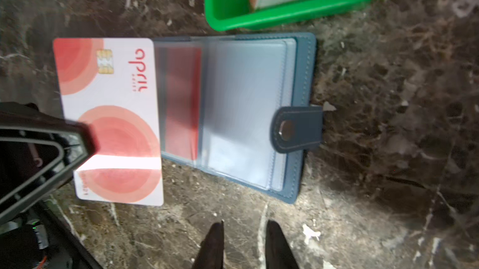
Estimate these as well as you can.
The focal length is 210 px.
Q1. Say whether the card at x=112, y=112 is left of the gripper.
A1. yes

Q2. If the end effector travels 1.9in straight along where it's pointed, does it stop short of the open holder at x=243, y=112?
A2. yes

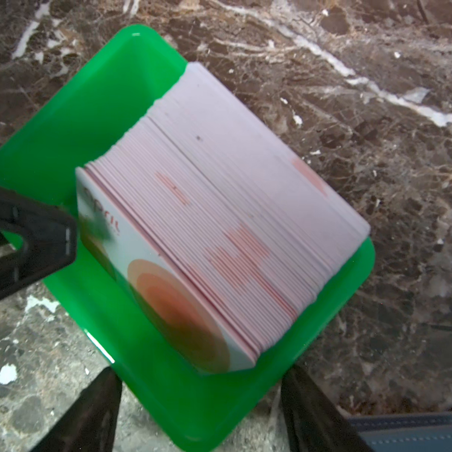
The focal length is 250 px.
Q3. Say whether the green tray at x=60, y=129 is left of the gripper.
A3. yes

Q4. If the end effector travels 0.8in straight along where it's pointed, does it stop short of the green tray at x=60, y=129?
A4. yes

